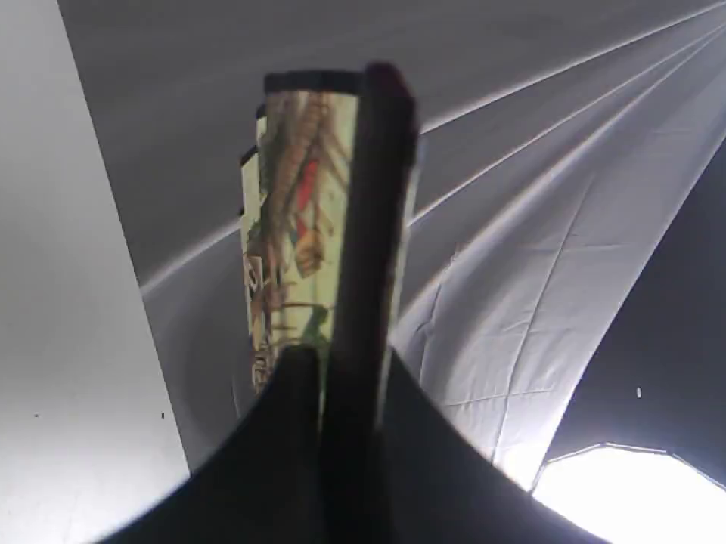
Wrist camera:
Operator: Does pixel (591, 506) appear closer to the camera than pixel (294, 60) in this picture? Write 1 for yes and 0 for no.
Robot: 0
Operator: Estimate the distance between the camera and pixel (240, 366). Reply in plain English.
Robot: The range from the camera to pixel (240, 366) is 1.87 m.
Operator: In this picture, how far from the camera is pixel (64, 497)? Reply in plain English.
Robot: By my estimate, pixel (64, 497) is 0.43 m from the camera.
Operator: As seen in the photo, which lies farther from the camera: pixel (688, 279) or pixel (153, 496)? Reply in plain English.
Robot: Of pixel (688, 279) and pixel (153, 496), the one with the larger depth is pixel (688, 279).
Operator: depth from camera for pixel (683, 64)
Reply in plain English.
Robot: The depth at pixel (683, 64) is 1.38 m.
Operator: Distance of pixel (294, 60) relative to pixel (683, 64)? Reply in plain English.
Robot: The straight-line distance between pixel (683, 64) and pixel (294, 60) is 0.77 m.
